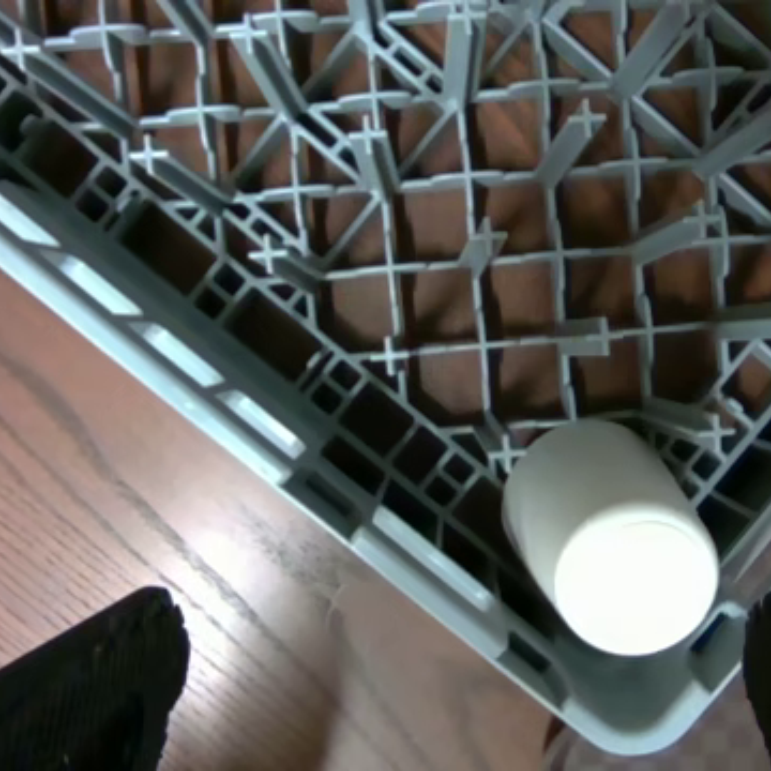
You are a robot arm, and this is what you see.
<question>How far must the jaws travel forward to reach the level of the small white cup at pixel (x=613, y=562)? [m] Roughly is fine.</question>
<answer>Approximately 0.11 metres.</answer>
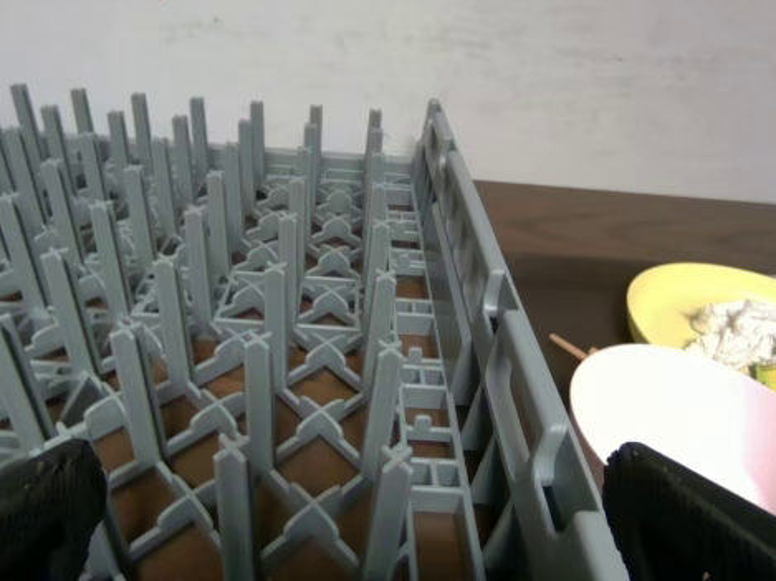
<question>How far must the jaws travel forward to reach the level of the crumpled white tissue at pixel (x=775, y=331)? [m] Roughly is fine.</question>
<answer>Approximately 0.23 metres.</answer>
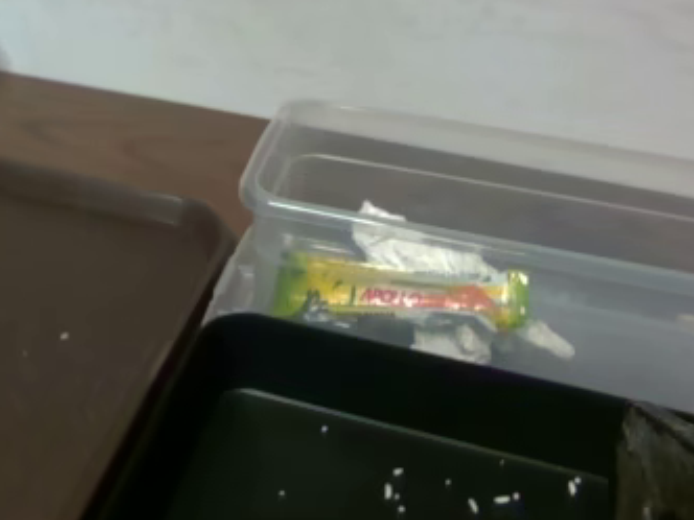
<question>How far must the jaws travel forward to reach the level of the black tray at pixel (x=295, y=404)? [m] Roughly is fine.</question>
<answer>Approximately 0.19 metres.</answer>
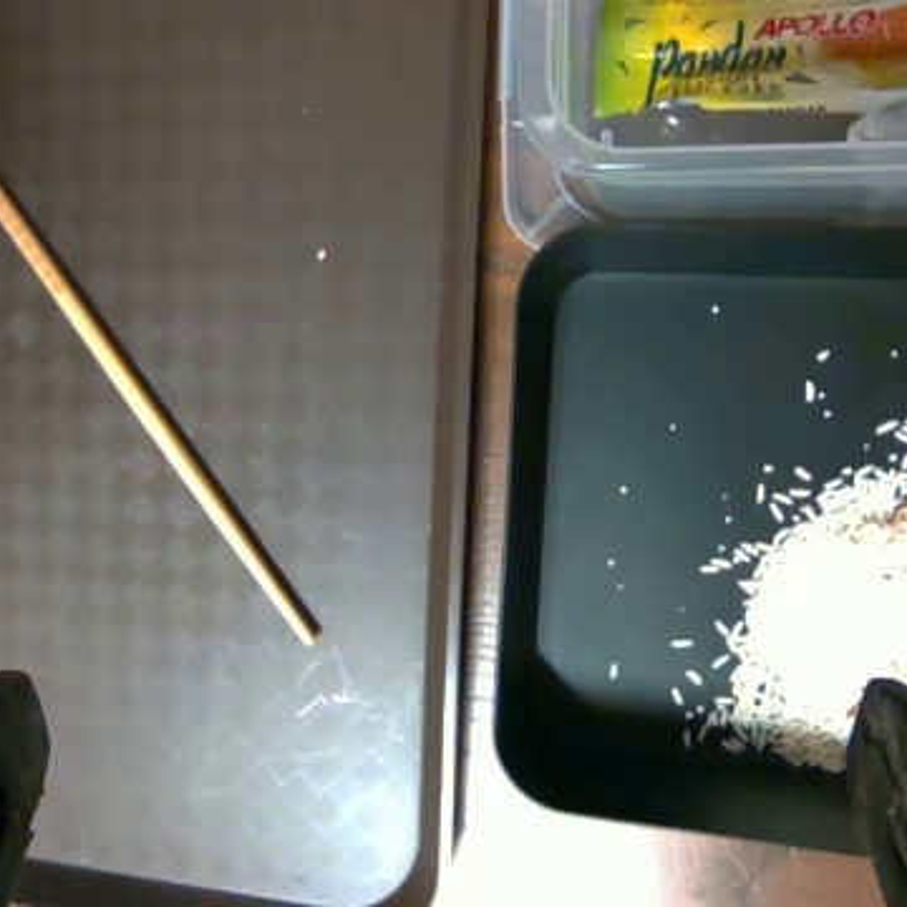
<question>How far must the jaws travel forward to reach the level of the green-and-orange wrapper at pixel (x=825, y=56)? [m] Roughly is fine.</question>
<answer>Approximately 0.20 metres.</answer>
